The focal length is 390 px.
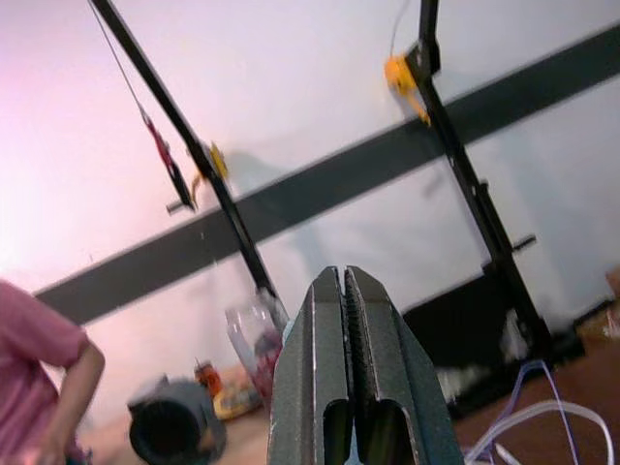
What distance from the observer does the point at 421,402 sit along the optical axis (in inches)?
2.71

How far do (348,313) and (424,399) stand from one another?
2.5 centimetres

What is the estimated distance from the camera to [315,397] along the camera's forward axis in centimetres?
6.8

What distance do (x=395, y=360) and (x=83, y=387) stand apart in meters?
1.16

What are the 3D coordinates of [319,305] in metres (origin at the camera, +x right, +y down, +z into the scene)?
(0.002, 0.017, 0.087)

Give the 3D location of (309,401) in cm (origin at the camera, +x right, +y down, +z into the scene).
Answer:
(0.0, 3.0, 6.8)

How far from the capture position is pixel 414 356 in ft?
0.25

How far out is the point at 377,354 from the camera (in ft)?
0.24

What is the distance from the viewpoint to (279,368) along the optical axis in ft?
0.26

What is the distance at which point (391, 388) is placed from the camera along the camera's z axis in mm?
68

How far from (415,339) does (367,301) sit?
0.042ft

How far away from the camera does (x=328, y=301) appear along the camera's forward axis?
0.09 m

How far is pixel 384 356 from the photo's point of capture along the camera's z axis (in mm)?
74

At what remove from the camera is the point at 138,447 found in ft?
2.58

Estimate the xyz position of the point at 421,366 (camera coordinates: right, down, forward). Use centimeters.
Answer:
(2.1, 2.7, 7.5)
